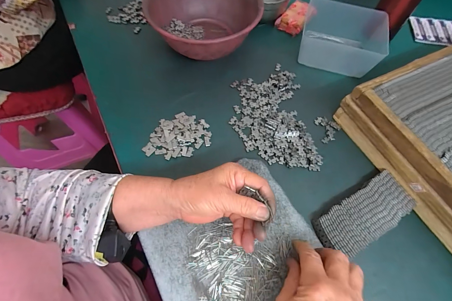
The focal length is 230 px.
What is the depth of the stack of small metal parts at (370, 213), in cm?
33.5
